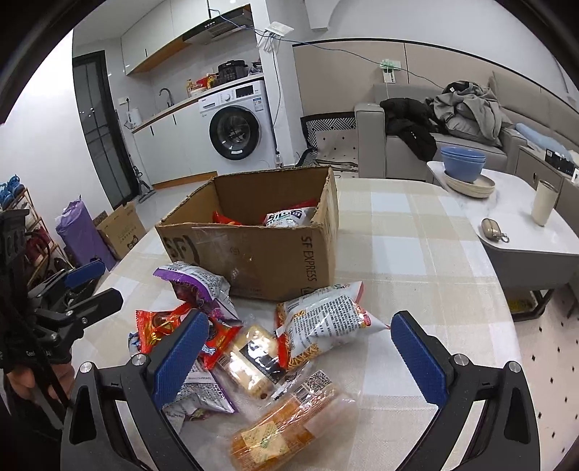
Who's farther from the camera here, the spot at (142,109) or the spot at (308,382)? The spot at (142,109) is the more distant one.
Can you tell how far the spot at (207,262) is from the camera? 261 millimeters or so.
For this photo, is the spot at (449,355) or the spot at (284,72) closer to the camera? Closer: the spot at (449,355)
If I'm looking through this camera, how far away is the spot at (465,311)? I'd estimate 221 millimeters.
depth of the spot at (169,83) Somewhere near 1949 millimeters.
